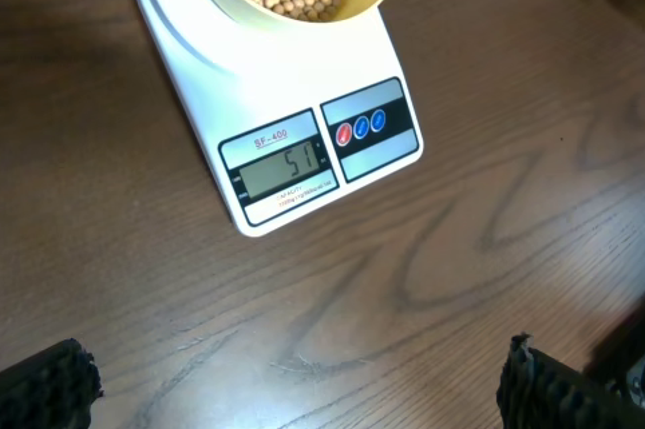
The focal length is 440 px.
Q: Based on the hand-eye camera, up or down to aim at the scale near (296,102)?
a: up
b: down
A: a: up
Q: Report the horizontal and vertical correction that brings the gripper in line with the bowl near (232,4).
a: 35 mm left, 73 mm down
b: 35 mm right, 73 mm down
c: 35 mm right, 73 mm up
d: 35 mm left, 73 mm up
A: d: 35 mm left, 73 mm up
Q: Tell me the sideways distance I'd have to cover to line up with the scale near (296,102). Give it in mm.
A: 4 mm left
